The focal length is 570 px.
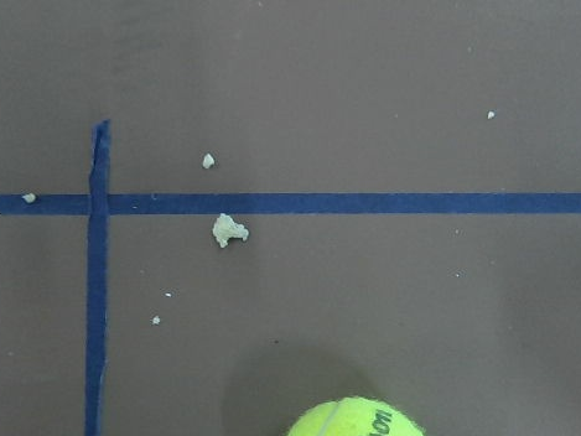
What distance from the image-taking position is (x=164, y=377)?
0.892 ft

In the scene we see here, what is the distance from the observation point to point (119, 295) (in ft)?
0.896

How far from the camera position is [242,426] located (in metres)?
0.271

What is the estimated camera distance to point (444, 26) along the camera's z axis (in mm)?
276

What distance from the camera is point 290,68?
0.905 ft

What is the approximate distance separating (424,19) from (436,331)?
0.150 metres

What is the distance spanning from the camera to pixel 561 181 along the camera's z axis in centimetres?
27.4

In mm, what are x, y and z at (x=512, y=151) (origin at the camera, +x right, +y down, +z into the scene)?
(106, -32, 274)

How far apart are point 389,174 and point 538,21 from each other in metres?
0.103

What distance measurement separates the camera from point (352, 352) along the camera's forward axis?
0.272 meters

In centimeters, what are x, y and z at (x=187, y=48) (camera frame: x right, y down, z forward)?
(-4.9, -8.1, 27.6)

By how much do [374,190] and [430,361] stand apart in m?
0.085

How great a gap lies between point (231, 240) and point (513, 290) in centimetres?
13.7

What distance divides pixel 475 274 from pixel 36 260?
208 mm

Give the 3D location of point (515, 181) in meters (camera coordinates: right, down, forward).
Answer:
(0.108, -0.018, 0.274)

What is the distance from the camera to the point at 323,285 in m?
0.273

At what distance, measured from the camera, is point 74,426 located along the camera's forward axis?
27.1cm

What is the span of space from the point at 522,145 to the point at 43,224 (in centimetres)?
23.1
